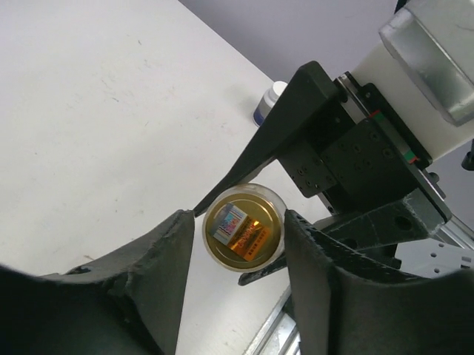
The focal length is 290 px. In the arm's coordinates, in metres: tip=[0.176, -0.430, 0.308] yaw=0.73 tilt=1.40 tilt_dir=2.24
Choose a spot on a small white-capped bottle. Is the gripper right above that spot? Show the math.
Small white-capped bottle: at (275, 88)
Where the gripper would land: (237, 215)
Offset right in the picture ≈ 0.129 m
Offset up in the picture ≈ 0.326 m
Picture right, in the arm's axes = (cos(yaw), sin(yaw)) = (cos(0.73), sin(0.73)) = (0.745, 0.667)
Picture up, in the arm's axes = (-sin(yaw), cos(yaw)) = (-0.667, 0.745)
Move = offset right × picture right + offset up × picture up = 0.129 × (0.745, 0.667) + 0.326 × (-0.667, 0.745) = (-0.121, 0.329) m
New position = tip + move = (0.176, -0.430) + (-0.121, 0.329) = (0.055, -0.101) m
Length of the move = √((-0.121)² + 0.329²) = 0.351 m
Lined up (within 0.02 m)? 0.351 ≥ 0.02, so no
